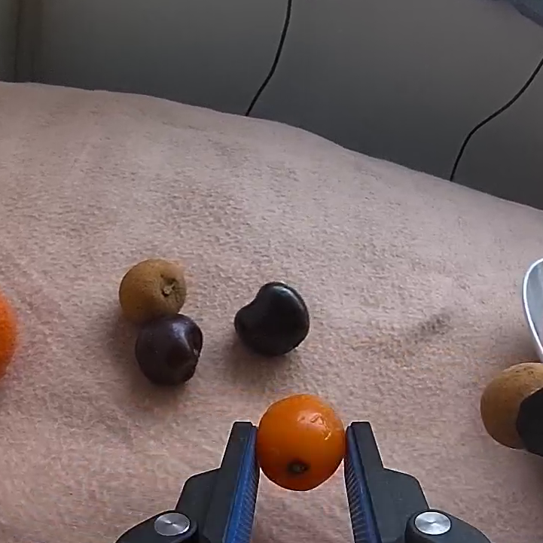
Prompt: To slide the pink cloth located at (413,317) away from the centre of the photo, which side of it should I push, left or right?
A) right B) left
Response: B) left

Prompt: Suppose the image is mirrored across its horizontal midline. Is the pink cloth located at (413,317) then right or left of centre?
A) right B) left
Response: A) right

